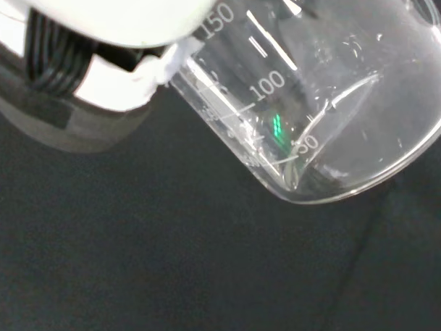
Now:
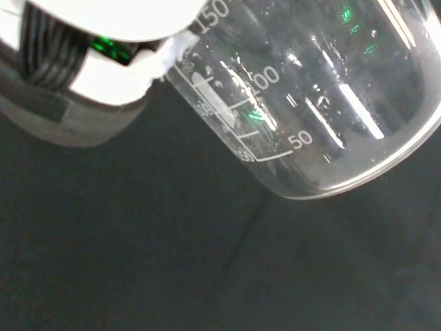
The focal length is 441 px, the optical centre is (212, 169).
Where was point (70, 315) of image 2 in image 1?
out of view
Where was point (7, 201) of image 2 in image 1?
[72, 248]
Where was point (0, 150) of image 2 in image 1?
[64, 199]
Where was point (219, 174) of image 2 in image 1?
[294, 213]
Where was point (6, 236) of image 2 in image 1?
[73, 283]
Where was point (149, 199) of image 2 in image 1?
[216, 242]
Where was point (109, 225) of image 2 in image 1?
[175, 271]
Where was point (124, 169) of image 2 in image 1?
[186, 211]
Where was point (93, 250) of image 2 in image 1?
[161, 298]
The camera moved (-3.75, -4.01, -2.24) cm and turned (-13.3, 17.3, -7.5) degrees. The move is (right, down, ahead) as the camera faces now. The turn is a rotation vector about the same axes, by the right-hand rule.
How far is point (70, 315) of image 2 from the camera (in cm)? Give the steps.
Same point in image 1: out of view, so can't triangulate
Depth ≈ 24.8 cm
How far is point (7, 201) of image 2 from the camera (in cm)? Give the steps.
Same point in image 1: (72, 248)
Lens distortion: small
Without the rotation = (72, 248) rotated by (13.3, -17.3, 7.5) degrees = (-97, 117)
Disparity in x = -97 − 7 = -104 px
Pixels from centre = -97 − 212 = -309 px
Depth = (focal length × move right − pixels from centre × move ahead) / disparity = (441 × (-3.75) − (-309) × (-2.24)) / (-104) = (-1653.75 − 692.16) / (-104) = -2345.91 / (-104) = 22.6 cm
